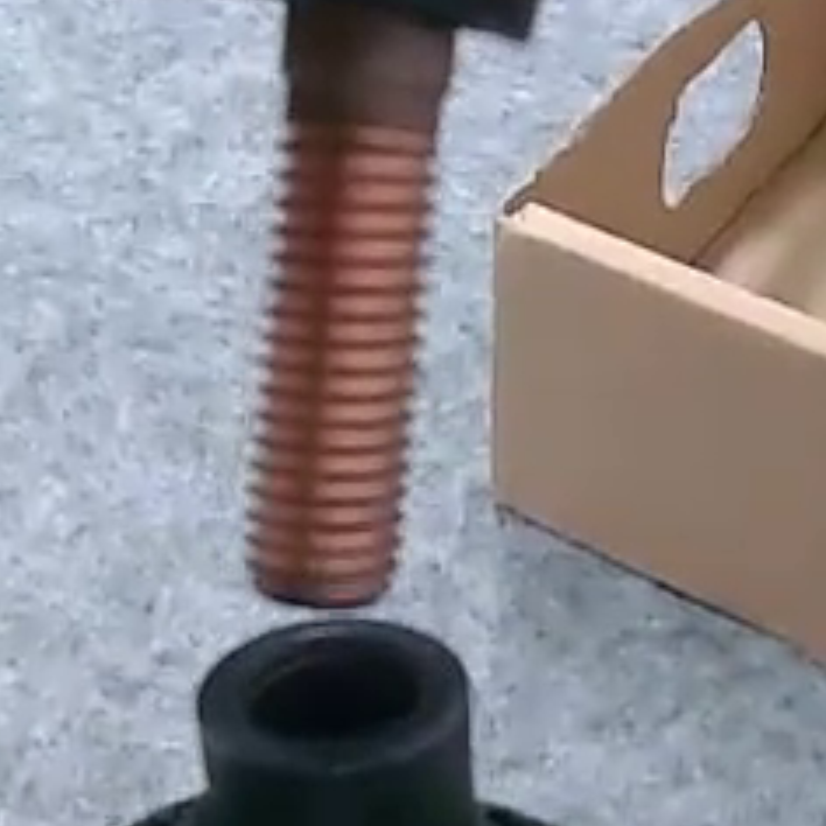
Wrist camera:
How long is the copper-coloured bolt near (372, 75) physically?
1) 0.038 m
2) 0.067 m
1
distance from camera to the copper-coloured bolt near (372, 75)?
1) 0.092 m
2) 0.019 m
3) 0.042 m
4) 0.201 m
1
